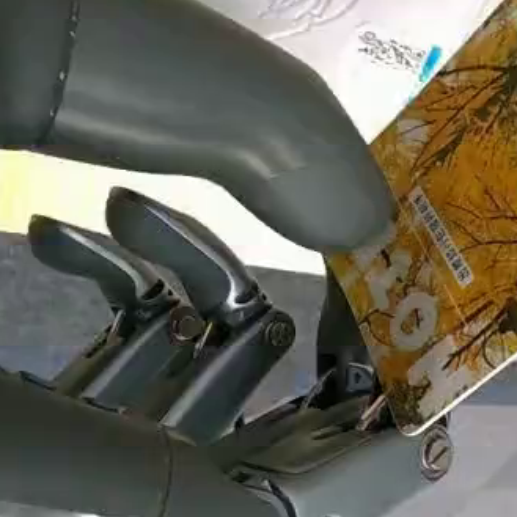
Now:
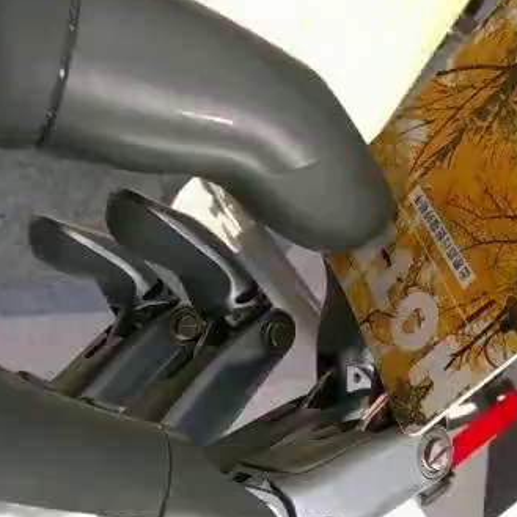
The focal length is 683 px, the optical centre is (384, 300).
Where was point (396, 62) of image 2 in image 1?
out of view
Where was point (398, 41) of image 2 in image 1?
out of view
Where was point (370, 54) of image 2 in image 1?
out of view
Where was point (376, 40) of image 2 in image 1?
out of view
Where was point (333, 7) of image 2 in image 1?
out of view
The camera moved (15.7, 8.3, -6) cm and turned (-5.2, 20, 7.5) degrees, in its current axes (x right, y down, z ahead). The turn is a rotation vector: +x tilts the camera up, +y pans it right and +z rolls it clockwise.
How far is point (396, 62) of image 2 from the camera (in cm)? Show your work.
In image 1: out of view, so can't triangulate
Depth ≈ 55.0 cm
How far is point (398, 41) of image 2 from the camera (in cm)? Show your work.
In image 1: out of view, so can't triangulate
Depth ≈ 53.0 cm
